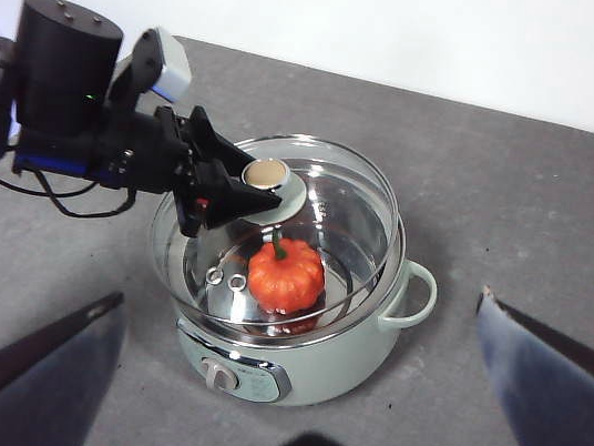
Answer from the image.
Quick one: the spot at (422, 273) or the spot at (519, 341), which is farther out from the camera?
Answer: the spot at (422, 273)
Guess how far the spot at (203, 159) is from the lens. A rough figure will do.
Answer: roughly 429 mm
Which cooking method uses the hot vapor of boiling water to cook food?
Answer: Steaming
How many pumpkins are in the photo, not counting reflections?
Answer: One
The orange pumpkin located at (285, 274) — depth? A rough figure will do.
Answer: roughly 510 mm
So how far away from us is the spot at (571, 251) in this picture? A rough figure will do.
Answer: roughly 619 mm
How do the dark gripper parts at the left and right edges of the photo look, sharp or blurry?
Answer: Blurry
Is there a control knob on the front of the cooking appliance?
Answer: Yes, there is a knob on its front.
